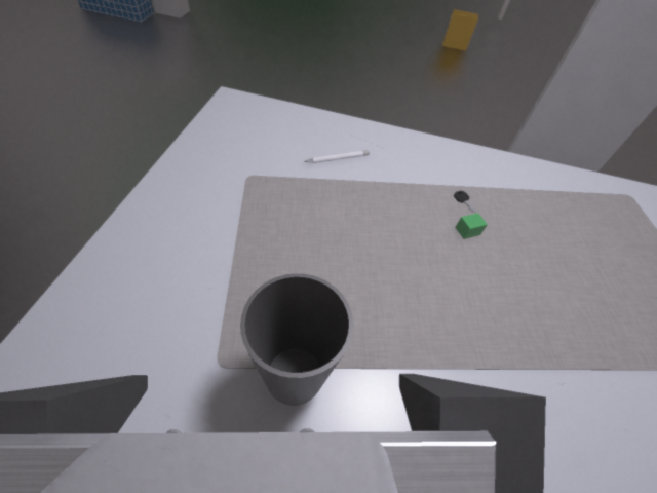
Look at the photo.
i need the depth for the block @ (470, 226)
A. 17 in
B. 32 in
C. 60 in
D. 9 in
A

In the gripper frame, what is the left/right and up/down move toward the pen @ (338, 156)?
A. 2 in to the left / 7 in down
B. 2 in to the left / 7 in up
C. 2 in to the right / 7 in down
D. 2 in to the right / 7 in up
D

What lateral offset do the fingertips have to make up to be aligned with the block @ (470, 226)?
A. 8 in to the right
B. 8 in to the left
A

